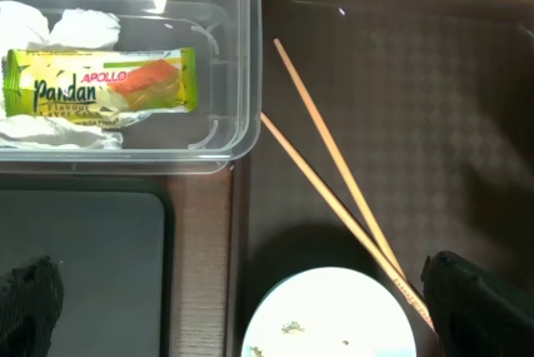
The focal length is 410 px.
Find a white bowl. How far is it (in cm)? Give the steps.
Position in the image: (329, 315)
Opposite edges: (255, 311), (403, 311)
Size in the image = 403 − 255 = 148 px
Physical size ≈ 10.3 cm
Distance = focal length × physical size ÷ size in the image = 410 × 10.3 ÷ 148 = 28.5 cm
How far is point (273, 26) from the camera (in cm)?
34.7
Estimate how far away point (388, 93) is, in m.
0.350
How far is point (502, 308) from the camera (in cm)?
6.9
